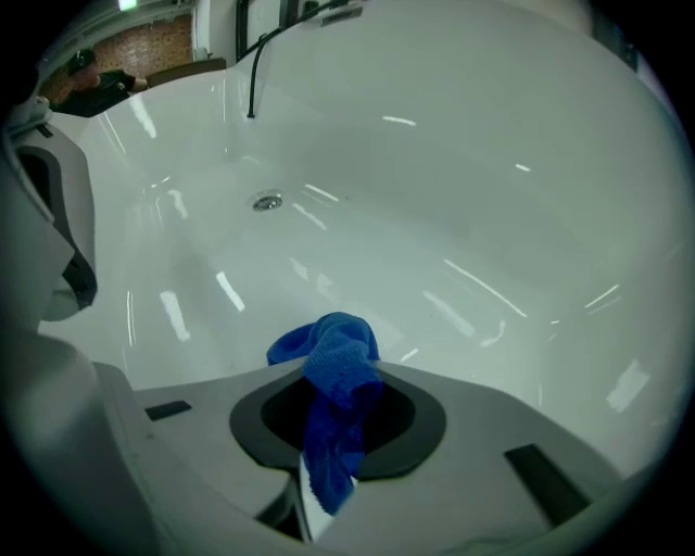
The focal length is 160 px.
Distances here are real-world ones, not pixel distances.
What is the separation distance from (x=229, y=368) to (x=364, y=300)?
167 mm

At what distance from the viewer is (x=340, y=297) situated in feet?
0.615

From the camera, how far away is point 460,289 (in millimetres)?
187

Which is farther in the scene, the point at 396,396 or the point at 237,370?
the point at 237,370

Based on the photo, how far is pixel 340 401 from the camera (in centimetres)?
6.9

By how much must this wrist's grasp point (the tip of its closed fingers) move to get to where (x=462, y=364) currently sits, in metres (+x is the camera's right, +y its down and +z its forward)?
(0.136, 0.043, 0.039)

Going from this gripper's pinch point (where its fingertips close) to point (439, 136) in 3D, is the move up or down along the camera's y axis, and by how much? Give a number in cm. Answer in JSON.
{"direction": "up", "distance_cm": 22.9}

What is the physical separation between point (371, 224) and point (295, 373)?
0.222m

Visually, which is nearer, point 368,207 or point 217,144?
point 368,207

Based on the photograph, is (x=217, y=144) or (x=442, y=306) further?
(x=217, y=144)

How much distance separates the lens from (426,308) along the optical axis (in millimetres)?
179

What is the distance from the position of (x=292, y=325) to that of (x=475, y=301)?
22.5cm

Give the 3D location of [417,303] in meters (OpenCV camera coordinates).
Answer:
(0.086, 0.031, 0.183)

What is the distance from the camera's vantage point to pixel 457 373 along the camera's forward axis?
5.59 inches

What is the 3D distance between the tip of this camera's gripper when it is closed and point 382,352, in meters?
0.072

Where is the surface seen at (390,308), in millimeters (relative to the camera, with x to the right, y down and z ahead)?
(52, 36, 181)

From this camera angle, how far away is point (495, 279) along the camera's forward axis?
17.7cm

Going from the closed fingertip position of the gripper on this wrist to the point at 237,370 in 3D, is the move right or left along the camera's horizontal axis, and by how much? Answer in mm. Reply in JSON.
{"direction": "left", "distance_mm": 104}

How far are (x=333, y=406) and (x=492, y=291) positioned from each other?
0.239m

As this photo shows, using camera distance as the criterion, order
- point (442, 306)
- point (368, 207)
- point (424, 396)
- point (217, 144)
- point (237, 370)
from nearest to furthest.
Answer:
point (424, 396) < point (237, 370) < point (442, 306) < point (368, 207) < point (217, 144)

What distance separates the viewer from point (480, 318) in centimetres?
16.7

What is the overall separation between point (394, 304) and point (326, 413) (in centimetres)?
13.4

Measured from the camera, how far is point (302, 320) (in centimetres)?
17.0

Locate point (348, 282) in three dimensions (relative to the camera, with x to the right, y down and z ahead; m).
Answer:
(0.004, 0.007, 0.196)

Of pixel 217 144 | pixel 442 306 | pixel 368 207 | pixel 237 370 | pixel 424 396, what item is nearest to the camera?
pixel 424 396

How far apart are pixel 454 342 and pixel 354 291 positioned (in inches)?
5.14

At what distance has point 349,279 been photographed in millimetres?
199
